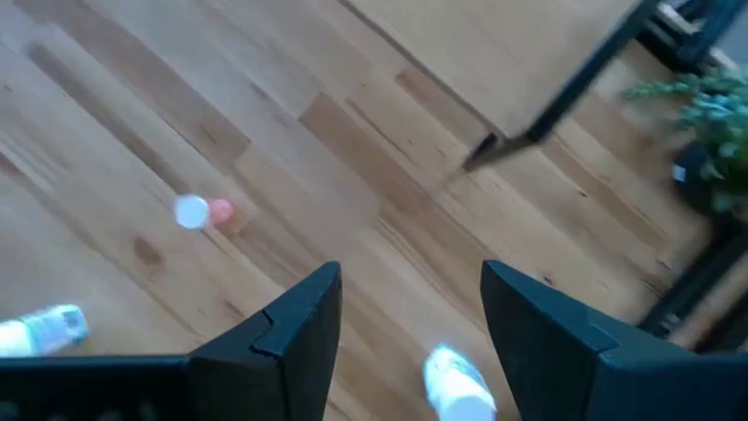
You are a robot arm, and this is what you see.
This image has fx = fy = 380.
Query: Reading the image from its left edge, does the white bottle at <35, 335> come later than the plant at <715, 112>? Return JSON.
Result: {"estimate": "no"}
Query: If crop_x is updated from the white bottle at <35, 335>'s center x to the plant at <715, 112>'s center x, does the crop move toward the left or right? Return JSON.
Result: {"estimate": "right"}
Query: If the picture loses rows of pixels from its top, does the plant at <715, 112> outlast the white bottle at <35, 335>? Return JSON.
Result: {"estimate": "no"}
